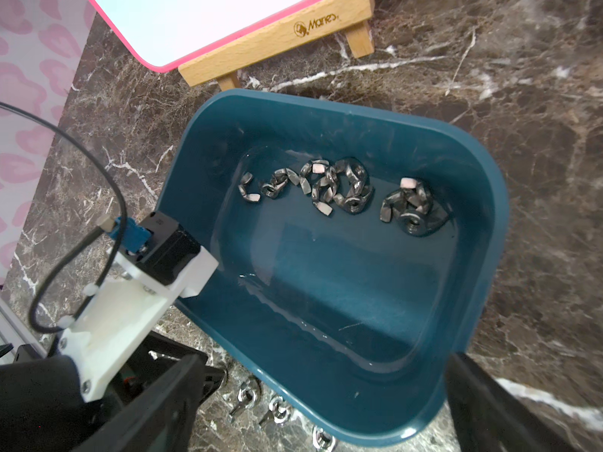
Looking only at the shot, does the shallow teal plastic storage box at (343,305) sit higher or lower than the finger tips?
In the shot, the shallow teal plastic storage box at (343,305) appears higher than the finger tips.
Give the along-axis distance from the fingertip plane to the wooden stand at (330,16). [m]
0.176m or so.
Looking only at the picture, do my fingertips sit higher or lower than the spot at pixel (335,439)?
In the picture, the fingertips appear higher than the spot at pixel (335,439).
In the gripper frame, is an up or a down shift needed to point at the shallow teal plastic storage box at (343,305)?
For pointing at the shallow teal plastic storage box at (343,305), the required vertical shift in the gripper frame is down.
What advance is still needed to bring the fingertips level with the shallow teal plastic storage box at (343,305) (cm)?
The shallow teal plastic storage box at (343,305) is 9.4cm ahead.
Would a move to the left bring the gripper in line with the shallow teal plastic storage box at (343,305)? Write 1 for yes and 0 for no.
0
